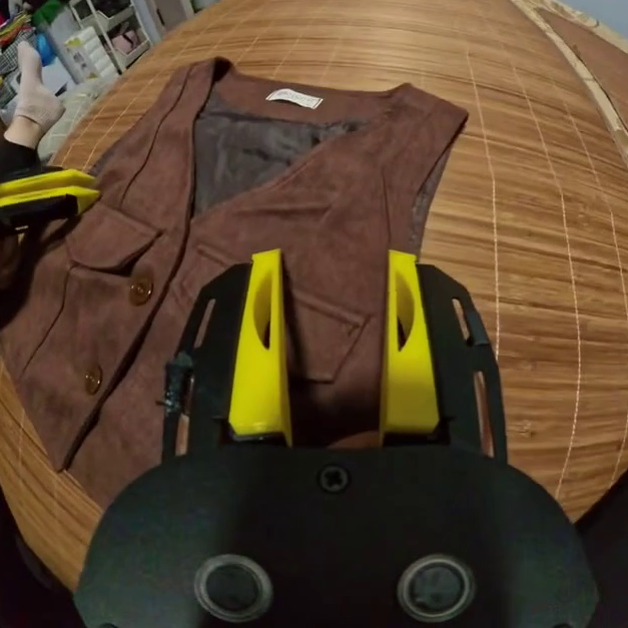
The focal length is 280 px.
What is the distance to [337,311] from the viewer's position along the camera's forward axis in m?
0.187

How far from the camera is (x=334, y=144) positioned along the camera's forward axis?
0.720 ft

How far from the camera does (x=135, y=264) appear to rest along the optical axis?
0.217 metres

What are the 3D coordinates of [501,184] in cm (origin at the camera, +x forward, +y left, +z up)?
(20.0, -17.2, 11.4)

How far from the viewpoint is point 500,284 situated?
183mm

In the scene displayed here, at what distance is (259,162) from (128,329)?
7.20 inches

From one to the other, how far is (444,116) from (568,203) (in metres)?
0.155

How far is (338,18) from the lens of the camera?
0.314m

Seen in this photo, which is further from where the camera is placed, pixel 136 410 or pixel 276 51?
pixel 276 51

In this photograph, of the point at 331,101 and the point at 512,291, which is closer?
the point at 512,291

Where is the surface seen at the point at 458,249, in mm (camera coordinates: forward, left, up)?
(194, -112, 48)

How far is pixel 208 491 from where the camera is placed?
5.0cm

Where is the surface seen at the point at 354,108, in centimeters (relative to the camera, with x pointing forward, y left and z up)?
(23.8, -3.8, 21.2)

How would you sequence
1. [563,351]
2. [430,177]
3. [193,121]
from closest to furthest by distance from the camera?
[563,351], [430,177], [193,121]

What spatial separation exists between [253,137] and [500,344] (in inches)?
11.24

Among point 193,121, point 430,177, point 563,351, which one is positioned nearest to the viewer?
point 563,351

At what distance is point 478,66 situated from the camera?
24.4 centimetres

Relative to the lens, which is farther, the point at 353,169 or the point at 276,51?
the point at 276,51

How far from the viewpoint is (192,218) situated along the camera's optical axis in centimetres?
22.6

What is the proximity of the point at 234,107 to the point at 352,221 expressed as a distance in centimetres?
21.6

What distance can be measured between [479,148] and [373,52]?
8.92 inches

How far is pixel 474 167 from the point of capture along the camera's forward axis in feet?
0.683

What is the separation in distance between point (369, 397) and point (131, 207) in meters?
0.269
